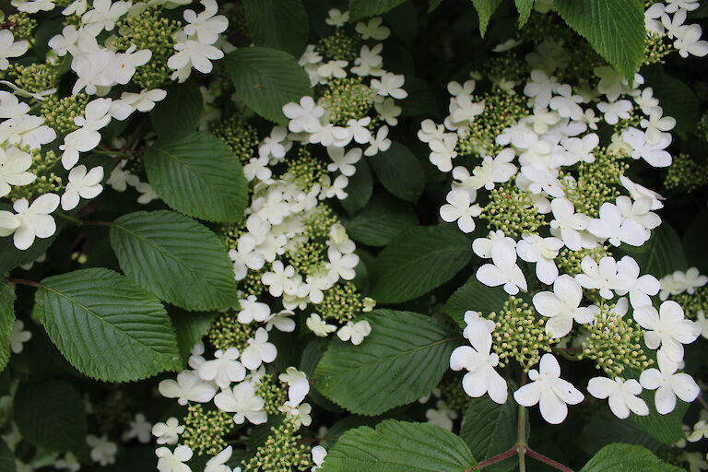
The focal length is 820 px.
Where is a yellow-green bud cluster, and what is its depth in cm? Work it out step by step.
Position in the image: (152, 41)
Edges: (144, 11), (156, 87)
Size in pixels = sqrt((156 - 144)**2 + (87 - 11)**2) = 77 px
Actual size ~ 4.2 cm
Distance = focal length * actual size / size in pixels = 820 * 4.2 / 77 = 44.7 cm
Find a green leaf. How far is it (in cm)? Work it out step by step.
Position in the image: (107, 325)
Edges: (39, 289), (181, 366)
Size in pixels = sqrt((181 - 39)**2 + (366 - 289)**2) = 162 px
Actual size ~ 8.2 cm
Distance = focal length * actual size / size in pixels = 820 * 8.2 / 162 = 41.5 cm
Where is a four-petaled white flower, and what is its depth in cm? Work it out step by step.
Position in the image: (548, 391)
Edges: (534, 369), (564, 418)
Size in pixels = sqrt((564 - 534)**2 + (418 - 369)**2) = 57 px
Actual size ~ 2.7 cm
Distance = focal length * actual size / size in pixels = 820 * 2.7 / 57 = 38.8 cm
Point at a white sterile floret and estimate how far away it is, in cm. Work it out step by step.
Position in the image: (479, 368)
Edges: (470, 333), (500, 404)
Size in pixels = sqrt((500 - 470)**2 + (404 - 333)**2) = 77 px
Actual size ~ 3.6 cm
Distance = focal length * actual size / size in pixels = 820 * 3.6 / 77 = 38.3 cm
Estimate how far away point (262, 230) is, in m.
0.47
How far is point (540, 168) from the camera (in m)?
0.46
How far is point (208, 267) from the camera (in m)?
0.44
